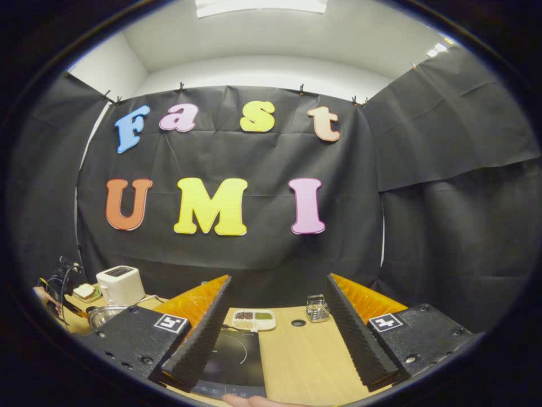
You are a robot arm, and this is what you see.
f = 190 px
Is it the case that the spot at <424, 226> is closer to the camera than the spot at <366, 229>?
Yes.

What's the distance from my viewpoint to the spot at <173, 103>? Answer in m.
0.850

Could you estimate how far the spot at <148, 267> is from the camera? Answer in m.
0.729

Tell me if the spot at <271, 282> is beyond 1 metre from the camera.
No.

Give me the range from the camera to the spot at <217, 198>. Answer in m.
0.852

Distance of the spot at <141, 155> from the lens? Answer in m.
0.785

